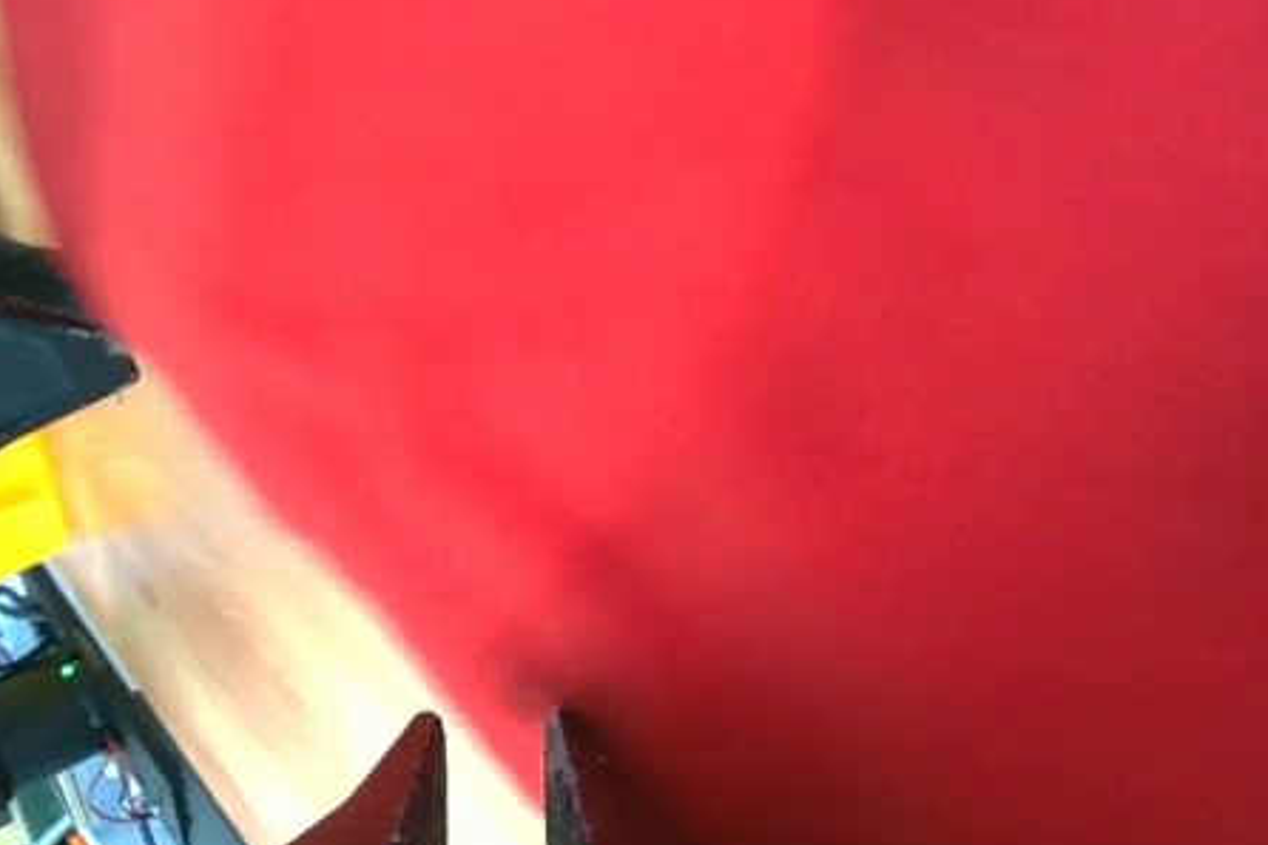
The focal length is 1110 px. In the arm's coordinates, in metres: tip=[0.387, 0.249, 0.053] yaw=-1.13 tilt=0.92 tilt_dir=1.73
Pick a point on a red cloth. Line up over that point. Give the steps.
Red cloth: at (842, 348)
Spot straight below the gripper: (614, 672)
Gap right in the image ~ 0.024 m
Gap up in the image ~ 0.058 m
Image right, in the arm's axes = (cos(yaw), sin(yaw)) = (cos(-1.13), sin(-1.13)) = (0.427, -0.904)
Image up, in the arm's axes = (-sin(yaw), cos(yaw)) = (0.904, 0.427)
Move = gap right * image right + gap up * image up = 0.024 * (0.427, -0.904) + 0.058 * (0.904, 0.427) = (0.063, 0.003) m
Target = tip + move = (0.387, 0.249) + (0.063, 0.003) = (0.450, 0.252) m
Length of the move = sqrt(0.063**2 + 0.003**2) = 0.063 m
Lined up before moving (within 0.02 m)? 0.063 >= 0.02, so no
